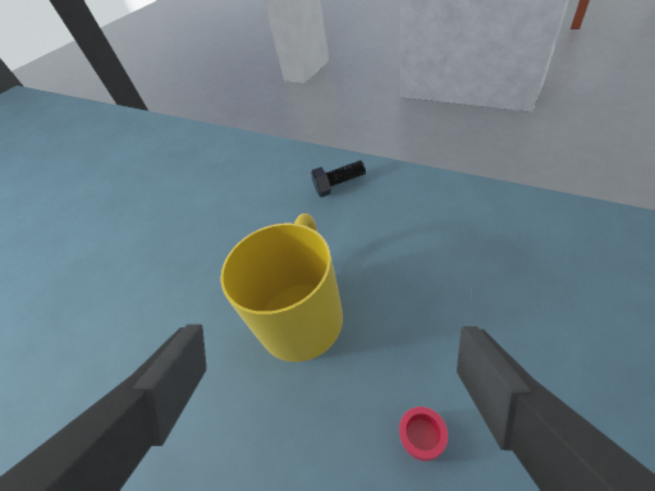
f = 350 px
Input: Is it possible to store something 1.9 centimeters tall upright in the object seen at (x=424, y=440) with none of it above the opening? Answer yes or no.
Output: No.
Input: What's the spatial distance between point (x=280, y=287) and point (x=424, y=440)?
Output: 18.0 centimeters.
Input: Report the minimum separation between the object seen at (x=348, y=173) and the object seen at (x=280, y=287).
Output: 8.7 centimeters.
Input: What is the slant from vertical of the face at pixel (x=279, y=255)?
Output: 1°.
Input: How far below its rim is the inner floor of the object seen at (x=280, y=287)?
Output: 8.5 centimeters.
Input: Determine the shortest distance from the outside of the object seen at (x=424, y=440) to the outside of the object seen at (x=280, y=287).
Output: 8.2 centimeters.
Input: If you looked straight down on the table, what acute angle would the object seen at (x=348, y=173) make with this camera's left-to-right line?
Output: 20°.
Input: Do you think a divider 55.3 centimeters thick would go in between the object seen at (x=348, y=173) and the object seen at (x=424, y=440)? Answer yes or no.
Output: No.
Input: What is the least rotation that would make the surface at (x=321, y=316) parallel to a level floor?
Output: 89°.
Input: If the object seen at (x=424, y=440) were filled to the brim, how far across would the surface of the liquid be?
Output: 2.3 centimeters.
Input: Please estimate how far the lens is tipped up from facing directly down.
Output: 41°.
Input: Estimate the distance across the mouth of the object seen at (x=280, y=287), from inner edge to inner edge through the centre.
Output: 8.1 centimeters.
